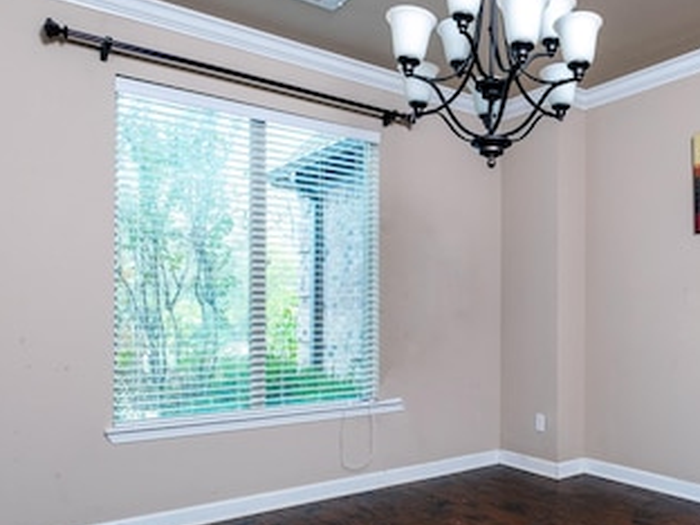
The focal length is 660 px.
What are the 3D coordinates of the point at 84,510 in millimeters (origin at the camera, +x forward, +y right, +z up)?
(3438, -1225, -1197)

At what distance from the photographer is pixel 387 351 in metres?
4.30

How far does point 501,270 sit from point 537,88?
1.29 metres

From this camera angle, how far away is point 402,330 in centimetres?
436

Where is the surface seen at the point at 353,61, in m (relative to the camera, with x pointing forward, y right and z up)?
(4.24, 0.06, 1.21)

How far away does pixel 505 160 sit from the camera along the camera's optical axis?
4.78 metres

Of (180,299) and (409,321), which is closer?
(180,299)

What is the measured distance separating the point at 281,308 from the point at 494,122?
2.03m

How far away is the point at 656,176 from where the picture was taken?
3901 millimetres

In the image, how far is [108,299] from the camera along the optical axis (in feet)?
11.6

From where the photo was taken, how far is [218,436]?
377cm

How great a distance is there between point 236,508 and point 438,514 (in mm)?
1108

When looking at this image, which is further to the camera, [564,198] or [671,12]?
[564,198]

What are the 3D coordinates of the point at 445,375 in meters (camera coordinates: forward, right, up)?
(4.49, 0.67, -0.78)

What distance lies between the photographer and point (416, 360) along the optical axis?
4.40 m

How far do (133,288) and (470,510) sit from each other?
83.7 inches

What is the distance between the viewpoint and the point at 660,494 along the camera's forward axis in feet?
12.0

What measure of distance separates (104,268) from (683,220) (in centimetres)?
316

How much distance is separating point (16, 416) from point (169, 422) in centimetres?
64

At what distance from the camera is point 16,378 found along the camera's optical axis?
11.0 ft
